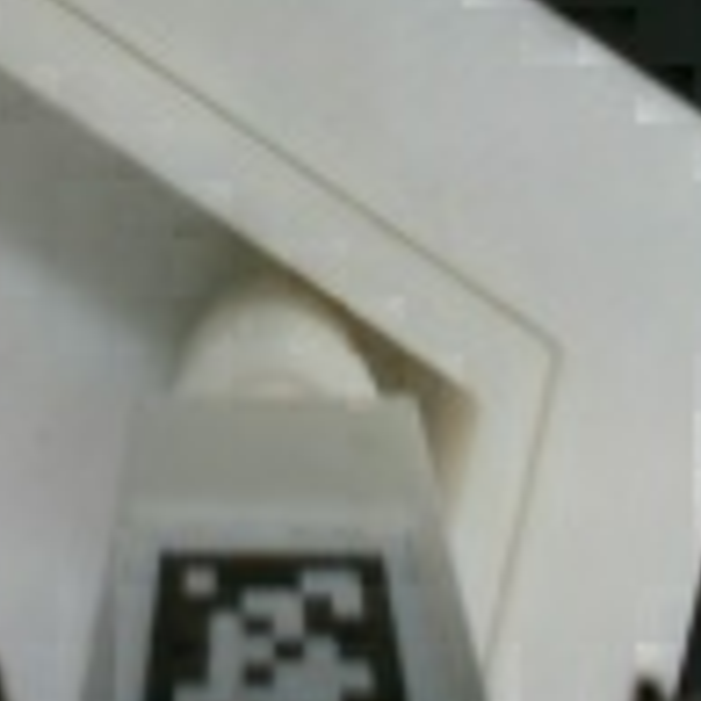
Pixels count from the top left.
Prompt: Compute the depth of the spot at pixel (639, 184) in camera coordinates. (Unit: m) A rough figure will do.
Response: about 0.13 meters

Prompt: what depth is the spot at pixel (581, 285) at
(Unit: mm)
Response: about 135 millimeters

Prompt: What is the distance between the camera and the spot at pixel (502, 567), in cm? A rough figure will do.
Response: about 14 centimeters

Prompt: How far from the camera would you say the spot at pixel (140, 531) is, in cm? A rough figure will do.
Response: about 9 centimeters

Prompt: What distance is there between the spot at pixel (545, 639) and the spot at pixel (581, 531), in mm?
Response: about 8 millimeters

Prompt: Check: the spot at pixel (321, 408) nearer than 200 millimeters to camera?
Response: yes

